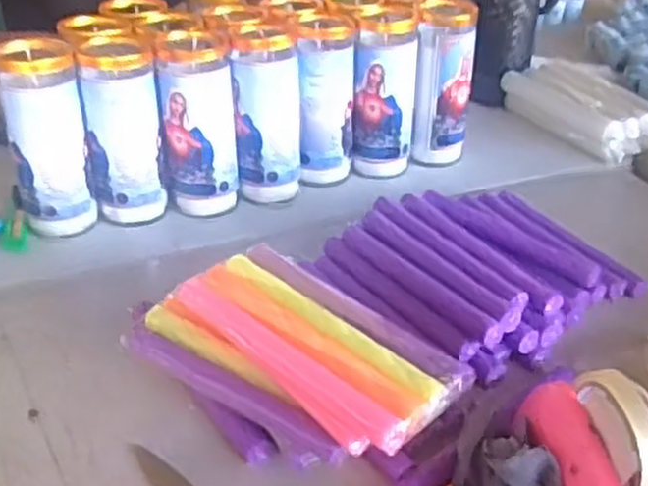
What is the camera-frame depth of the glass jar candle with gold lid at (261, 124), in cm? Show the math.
Edges: (260, 23), (273, 204)
Real size across the line of sight ≈ 19.7 cm
Apparent size = sqrt((273 - 260)^2 + (204 - 23)^2) = 181 px
Focal length ≈ 780 px
Depth = focal length * real size / apparent size = 780 * 19.7 / 181 = 84.9 cm
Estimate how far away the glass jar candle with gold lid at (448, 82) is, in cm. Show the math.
Edges: (449, 0), (437, 166)
Real size across the line of sight ≈ 19.9 cm
Apparent size = sqrt((449 - 437)^2 + (166 - 0)^2) = 166 px
Depth = focal length * real size / apparent size = 780 * 19.9 / 166 = 93.5 cm
